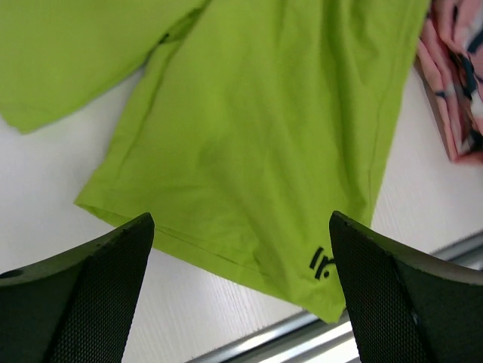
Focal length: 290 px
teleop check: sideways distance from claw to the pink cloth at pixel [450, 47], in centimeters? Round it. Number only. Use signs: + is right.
+24
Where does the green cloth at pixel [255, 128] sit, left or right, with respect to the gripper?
right
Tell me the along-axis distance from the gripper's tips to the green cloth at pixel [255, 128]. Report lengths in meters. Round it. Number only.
0.15
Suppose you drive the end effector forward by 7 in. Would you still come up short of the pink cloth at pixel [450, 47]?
Yes
